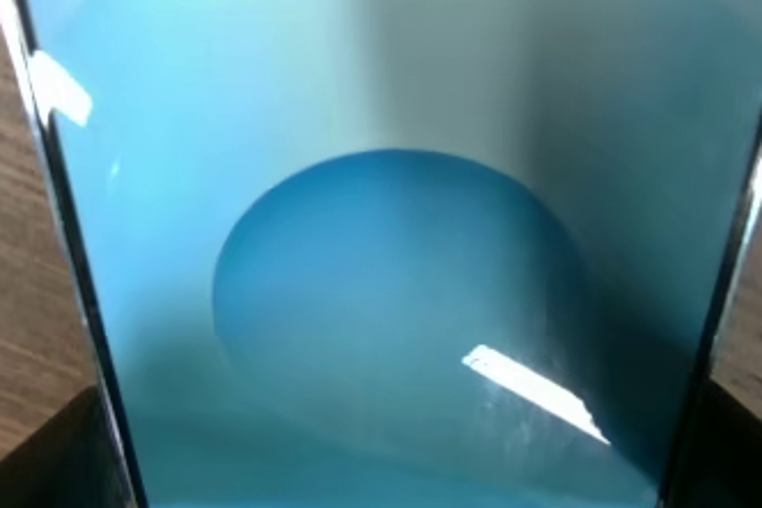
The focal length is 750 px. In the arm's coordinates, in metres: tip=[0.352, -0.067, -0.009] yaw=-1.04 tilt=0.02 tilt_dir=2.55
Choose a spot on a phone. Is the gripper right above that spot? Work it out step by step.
Phone: at (407, 72)
Where the gripper would land: (392, 427)
Error right in the picture ≈ 0.001 m
Error up in the picture ≈ 0.051 m
Picture right, in the arm's axes = (cos(yaw), sin(yaw)) = (cos(-1.04), sin(-1.04)) = (0.506, -0.862)
Picture up, in the arm's axes = (-sin(yaw), cos(yaw)) = (0.862, 0.506)
Move = error right · picture right + error up · picture up = 0.001 · (0.506, -0.862) + 0.051 · (0.862, 0.506) = (0.044, 0.025) m
New position = tip + move = (0.352, -0.067) + (0.044, 0.025) = (0.396, -0.042) m
Distance to move = √(0.044² + 0.025²) = 0.051 m
Lined up (within 0.02 m)? 0.051 ≥ 0.02, so no
